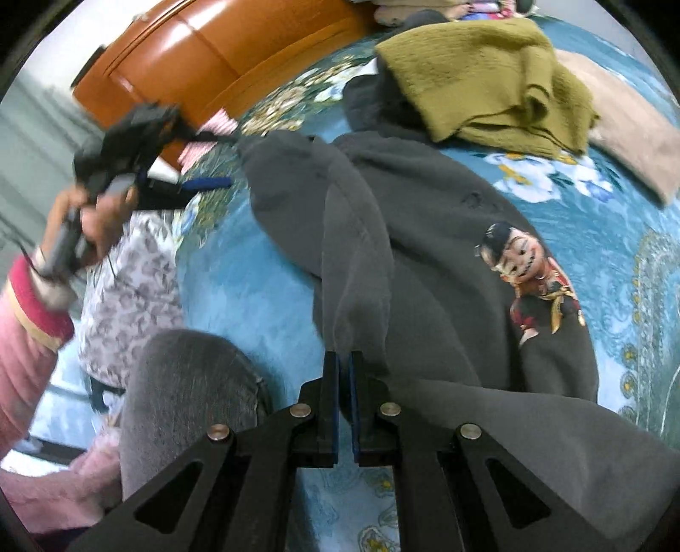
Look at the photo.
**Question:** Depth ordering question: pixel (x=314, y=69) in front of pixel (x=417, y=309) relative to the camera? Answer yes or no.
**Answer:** no

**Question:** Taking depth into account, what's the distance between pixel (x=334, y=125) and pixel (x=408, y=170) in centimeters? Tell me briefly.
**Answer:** Just about 27.0cm.

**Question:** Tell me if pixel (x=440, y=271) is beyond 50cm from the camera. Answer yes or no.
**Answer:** no

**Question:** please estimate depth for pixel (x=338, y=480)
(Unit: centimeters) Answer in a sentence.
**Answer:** I'd say 18.6cm.

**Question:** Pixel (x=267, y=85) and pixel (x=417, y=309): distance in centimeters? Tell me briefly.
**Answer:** Close to 93.8cm.

